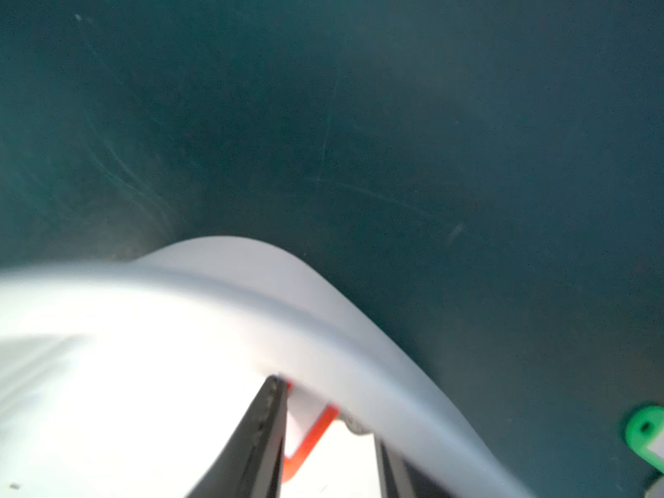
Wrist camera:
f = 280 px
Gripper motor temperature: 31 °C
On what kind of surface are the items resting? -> A dark, lightly scratched surface.
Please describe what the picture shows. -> A close view from above shows part of a white, rounded container on a dark surface, with dark gripper fingers reaching over a red-orange-edged item inside it and a green-edged item at the right.
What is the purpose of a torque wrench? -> A torque wrench is used to tighten fasteners to a specified torque.
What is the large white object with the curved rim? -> It appears to be an open container, such as a bowl or bin.
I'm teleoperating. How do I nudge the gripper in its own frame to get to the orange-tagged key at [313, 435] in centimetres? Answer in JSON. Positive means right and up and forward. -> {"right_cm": -0.3, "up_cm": -1.3, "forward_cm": -0.3}
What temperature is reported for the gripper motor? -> 31 °C
